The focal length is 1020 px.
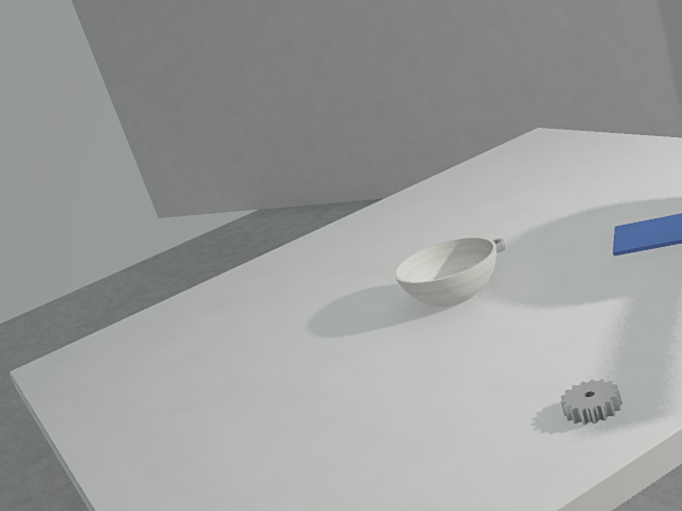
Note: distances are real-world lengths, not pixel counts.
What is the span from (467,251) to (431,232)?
0.653ft

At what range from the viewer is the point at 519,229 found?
48.48 inches

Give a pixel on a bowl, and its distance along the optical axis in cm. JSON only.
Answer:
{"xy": [445, 265], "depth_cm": 113.8}

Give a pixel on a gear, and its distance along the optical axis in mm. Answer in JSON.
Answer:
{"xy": [591, 401], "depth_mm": 781}

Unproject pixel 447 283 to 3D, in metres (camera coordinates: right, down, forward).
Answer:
(0.109, 0.029, 1.038)

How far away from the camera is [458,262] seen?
3.722ft

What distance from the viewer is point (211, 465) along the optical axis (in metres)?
0.916

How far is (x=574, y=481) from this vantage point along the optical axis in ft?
2.345

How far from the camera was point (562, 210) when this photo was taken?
124.7 centimetres

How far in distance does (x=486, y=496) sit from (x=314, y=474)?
0.550 feet

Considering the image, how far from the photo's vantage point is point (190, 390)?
3.584ft

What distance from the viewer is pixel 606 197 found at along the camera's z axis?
4.063 feet

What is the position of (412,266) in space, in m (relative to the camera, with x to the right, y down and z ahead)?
(0.080, 0.012, 1.130)

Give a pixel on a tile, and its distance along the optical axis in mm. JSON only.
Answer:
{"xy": [649, 234], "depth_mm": 1075}

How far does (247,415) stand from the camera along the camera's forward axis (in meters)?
0.988
